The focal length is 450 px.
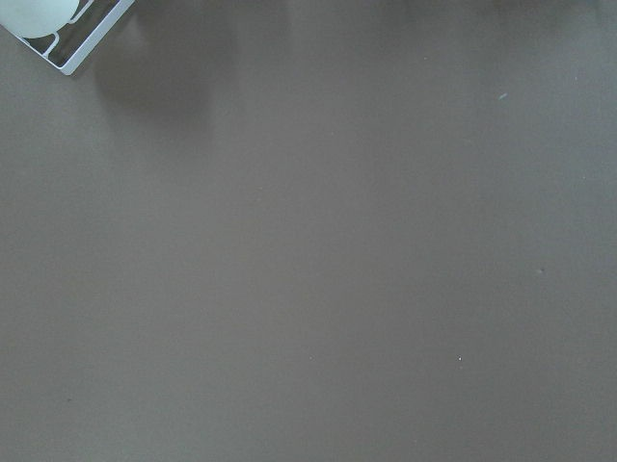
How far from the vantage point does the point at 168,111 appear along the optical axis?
0.437 meters

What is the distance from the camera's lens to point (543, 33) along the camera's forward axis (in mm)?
432

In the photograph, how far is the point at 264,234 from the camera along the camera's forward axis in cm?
41.9

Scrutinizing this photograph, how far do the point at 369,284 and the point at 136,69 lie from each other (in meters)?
0.310

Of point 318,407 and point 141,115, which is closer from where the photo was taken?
point 318,407

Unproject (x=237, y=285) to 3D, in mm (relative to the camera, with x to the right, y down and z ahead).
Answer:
(-66, 48, 414)

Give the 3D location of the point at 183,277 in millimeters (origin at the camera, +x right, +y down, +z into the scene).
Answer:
(-116, 41, 417)

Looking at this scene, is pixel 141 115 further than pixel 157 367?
Yes

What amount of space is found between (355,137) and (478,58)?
0.142 metres

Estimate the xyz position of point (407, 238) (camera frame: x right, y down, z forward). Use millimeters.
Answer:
(90, 4, 413)

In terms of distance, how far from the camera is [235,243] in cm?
41.9

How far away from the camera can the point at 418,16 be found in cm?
43.9

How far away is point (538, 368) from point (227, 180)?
12.94 inches

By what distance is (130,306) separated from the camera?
415mm

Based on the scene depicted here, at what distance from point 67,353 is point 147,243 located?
124 millimetres

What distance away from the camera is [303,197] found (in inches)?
16.59

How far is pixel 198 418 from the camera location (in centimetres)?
40.1

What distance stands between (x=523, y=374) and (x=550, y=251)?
11.3 centimetres

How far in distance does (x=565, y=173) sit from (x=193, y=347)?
14.88 inches

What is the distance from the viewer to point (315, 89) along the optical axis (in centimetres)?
43.4

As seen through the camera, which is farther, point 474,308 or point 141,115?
point 141,115
